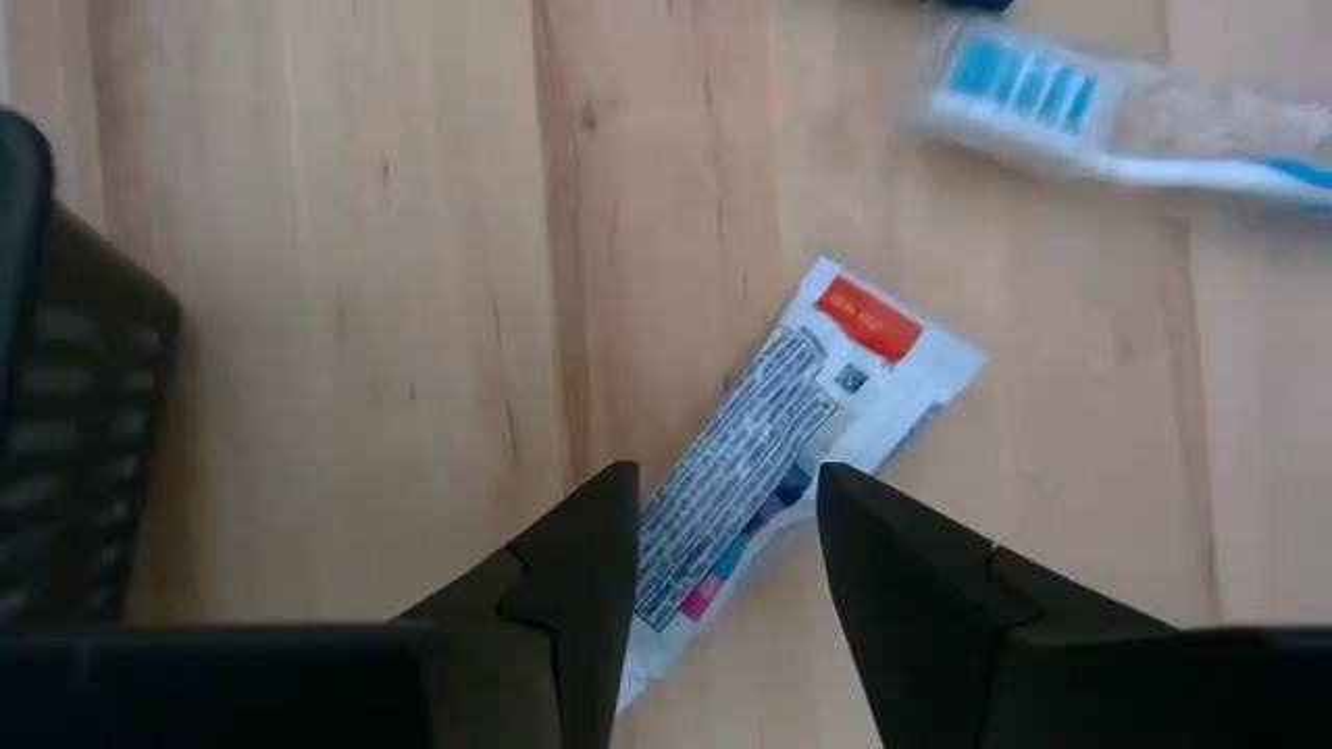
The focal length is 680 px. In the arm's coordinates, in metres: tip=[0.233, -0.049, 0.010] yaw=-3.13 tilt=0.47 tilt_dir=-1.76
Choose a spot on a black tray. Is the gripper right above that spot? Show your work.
Black tray: at (73, 437)
Where the gripper would land: (717, 493)
Error right in the image ≈ -0.092 m
Error up in the image ≈ 0.009 m
Image right, in the arm's axes = (cos(yaw), sin(yaw)) = (cos(-3.13), sin(-3.13)) = (-1.000, -0.012)
Image up, in the arm's axes = (-sin(yaw), cos(yaw)) = (0.012, -1.000)
Move = error right × image right + error up × image up = -0.092 × (-1.000, -0.012) + 0.009 × (0.012, -1.000) = (0.092, -0.008) m
New position = tip + move = (0.233, -0.049) + (0.092, -0.008) = (0.325, -0.057) m
Length of the move = √(0.092² + (-0.008)²) = 0.092 m
Lined up (within 0.02 m)? 0.092 ≥ 0.02, so no
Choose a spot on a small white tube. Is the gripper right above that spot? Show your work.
Small white tube: at (781, 448)
Where the gripper would land: (717, 493)
Error right in the image ≈ 0.011 m
Error up in the image ≈ 0.009 m
Image right, in the arm's axes = (cos(yaw), sin(yaw)) = (cos(-3.13), sin(-3.13)) = (-1.000, -0.012)
Image up, in the arm's axes = (-sin(yaw), cos(yaw)) = (0.012, -1.000)
Move = error right × image right + error up × image up = 0.011 × (-1.000, -0.012) + 0.009 × (0.012, -1.000) = (-0.011, -0.009) m
New position = tip + move = (0.233, -0.049) + (-0.011, -0.009) = (0.222, -0.058) m
Length of the move = √((-0.011)² + (-0.009)²) = 0.014 m
Lined up (within 0.02 m)? 0.014 < 0.02, so yes
